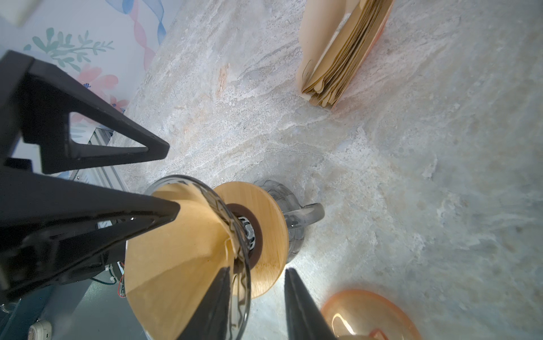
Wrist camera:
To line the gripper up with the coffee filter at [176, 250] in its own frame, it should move 6.6 cm left and 4.0 cm down.
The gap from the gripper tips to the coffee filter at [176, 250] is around 9.3 cm.
